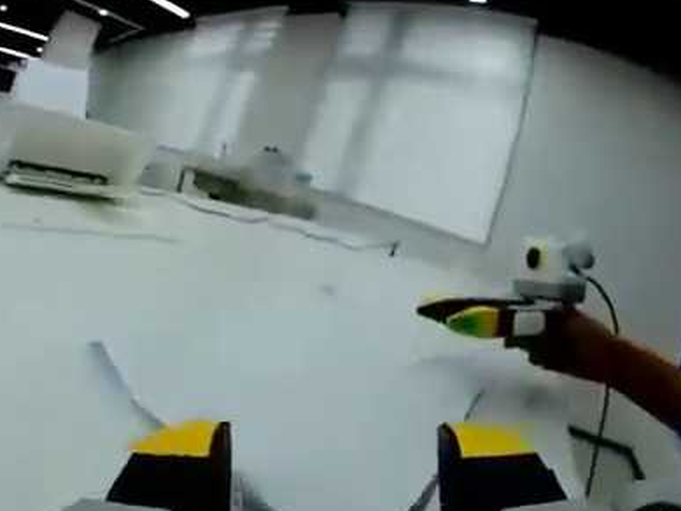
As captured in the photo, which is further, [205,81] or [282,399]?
[205,81]

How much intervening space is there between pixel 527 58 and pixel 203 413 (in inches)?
113.82

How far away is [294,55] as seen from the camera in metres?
3.05

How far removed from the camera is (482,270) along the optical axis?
229.3cm

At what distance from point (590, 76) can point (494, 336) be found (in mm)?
2654

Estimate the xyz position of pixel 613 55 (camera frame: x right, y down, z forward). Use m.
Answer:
(2.006, -1.443, 1.830)

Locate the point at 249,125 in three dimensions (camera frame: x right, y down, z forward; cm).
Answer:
(-83.7, -121.0, 320.9)

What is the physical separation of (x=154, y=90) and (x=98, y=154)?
14.027 ft

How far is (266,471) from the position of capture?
0.491 ft

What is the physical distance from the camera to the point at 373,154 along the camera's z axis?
2676mm

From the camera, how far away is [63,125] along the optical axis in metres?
0.52

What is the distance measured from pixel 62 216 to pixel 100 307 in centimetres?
29.0

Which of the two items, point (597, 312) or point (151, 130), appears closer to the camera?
point (597, 312)

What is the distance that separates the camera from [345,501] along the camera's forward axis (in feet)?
0.47

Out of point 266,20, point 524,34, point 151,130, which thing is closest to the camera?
point 524,34

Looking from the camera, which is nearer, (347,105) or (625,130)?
(625,130)

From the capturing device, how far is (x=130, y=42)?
449.8 cm

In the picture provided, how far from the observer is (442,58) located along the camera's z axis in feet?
8.08

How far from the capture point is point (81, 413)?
13.0cm

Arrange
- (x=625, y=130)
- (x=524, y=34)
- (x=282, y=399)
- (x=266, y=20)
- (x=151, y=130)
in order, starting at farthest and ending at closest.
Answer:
1. (x=151, y=130)
2. (x=266, y=20)
3. (x=524, y=34)
4. (x=625, y=130)
5. (x=282, y=399)

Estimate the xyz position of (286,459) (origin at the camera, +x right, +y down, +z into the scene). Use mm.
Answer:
(-26, 102, 163)

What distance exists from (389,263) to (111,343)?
978 mm

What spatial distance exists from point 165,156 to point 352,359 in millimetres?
4093
